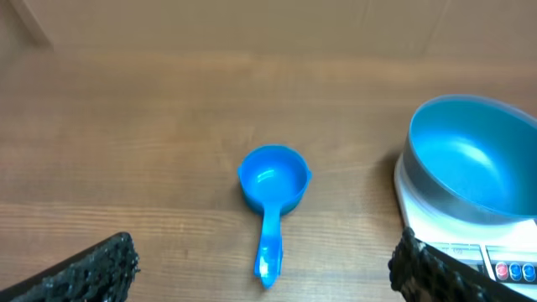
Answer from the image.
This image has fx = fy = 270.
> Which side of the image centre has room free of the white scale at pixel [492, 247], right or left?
left
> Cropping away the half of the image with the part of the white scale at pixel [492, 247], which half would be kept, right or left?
left
